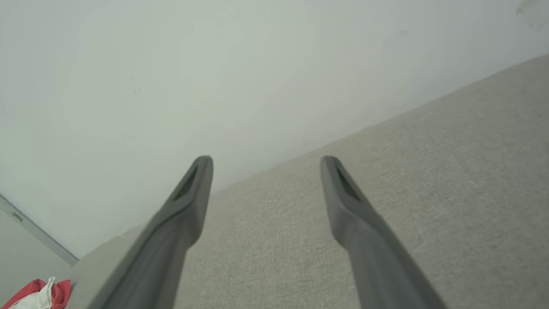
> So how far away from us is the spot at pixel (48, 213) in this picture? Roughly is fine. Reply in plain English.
That's 866 mm.
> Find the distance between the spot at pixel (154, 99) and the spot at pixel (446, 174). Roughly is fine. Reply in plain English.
Estimated: 587 mm.
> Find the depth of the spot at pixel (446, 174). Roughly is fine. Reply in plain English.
Roughly 280 mm.
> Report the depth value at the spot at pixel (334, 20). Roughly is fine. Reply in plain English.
The spot at pixel (334, 20) sits about 506 mm away.
